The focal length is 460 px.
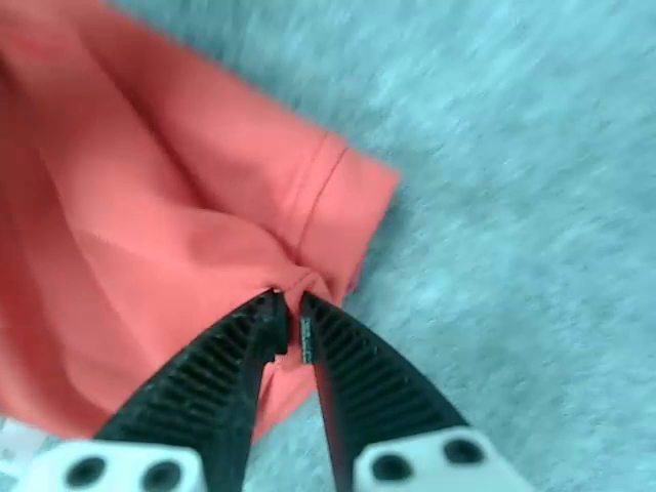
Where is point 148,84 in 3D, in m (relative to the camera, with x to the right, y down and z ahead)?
(-0.056, -0.050, 0.152)

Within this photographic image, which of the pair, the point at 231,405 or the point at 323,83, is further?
the point at 323,83

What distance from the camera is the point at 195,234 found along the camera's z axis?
160 mm

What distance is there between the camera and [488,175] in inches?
6.25

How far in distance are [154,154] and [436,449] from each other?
0.13m

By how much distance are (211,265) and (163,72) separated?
0.213 ft

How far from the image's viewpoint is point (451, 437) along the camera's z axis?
0.08 meters

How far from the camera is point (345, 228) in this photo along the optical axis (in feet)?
0.51

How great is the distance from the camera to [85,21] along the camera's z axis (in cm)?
14.3

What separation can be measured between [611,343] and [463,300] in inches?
2.52

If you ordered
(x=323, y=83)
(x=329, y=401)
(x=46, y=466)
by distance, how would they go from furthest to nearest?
1. (x=323, y=83)
2. (x=329, y=401)
3. (x=46, y=466)

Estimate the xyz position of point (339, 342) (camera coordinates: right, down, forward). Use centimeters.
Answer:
(0.4, 2.4, 11.0)

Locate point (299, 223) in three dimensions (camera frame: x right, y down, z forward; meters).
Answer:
(-0.007, -0.005, 0.158)

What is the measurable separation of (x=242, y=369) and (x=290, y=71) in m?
0.09

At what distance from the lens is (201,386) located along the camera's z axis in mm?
93

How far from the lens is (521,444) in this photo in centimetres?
21.2

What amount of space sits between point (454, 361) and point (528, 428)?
0.172 feet

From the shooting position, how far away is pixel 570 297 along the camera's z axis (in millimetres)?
179

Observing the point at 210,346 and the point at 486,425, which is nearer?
the point at 210,346

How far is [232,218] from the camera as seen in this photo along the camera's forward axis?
0.16 m

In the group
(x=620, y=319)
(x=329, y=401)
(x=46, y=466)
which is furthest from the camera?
(x=620, y=319)

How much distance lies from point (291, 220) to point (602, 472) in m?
0.19

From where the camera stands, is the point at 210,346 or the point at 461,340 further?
the point at 461,340
